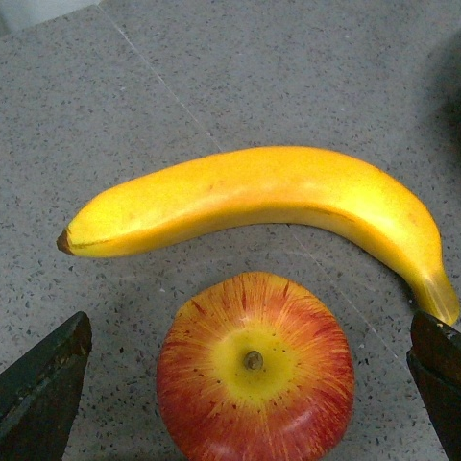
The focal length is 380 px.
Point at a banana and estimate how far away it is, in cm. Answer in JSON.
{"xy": [330, 191], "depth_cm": 18.3}
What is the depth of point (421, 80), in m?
0.27
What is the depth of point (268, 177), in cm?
18.3
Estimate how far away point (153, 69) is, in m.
0.27
